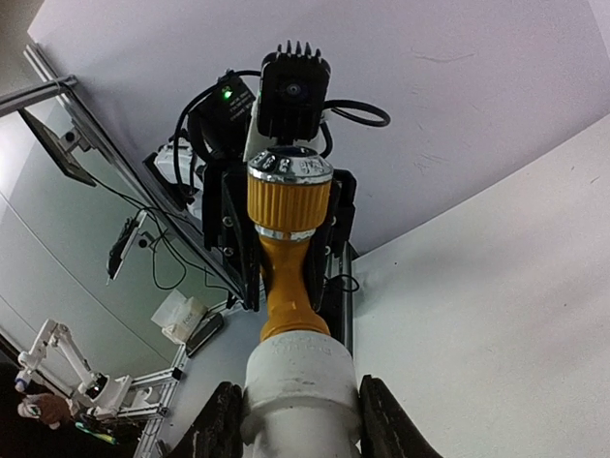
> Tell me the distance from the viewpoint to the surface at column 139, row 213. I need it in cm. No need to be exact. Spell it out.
seventy-one centimetres
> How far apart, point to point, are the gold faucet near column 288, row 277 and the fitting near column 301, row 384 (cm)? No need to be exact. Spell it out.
seven centimetres
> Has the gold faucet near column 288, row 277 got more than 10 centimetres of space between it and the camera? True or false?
true
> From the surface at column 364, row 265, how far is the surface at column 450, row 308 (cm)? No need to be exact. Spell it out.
twenty-six centimetres
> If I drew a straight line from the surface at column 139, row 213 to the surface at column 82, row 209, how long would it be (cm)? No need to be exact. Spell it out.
eighty-one centimetres
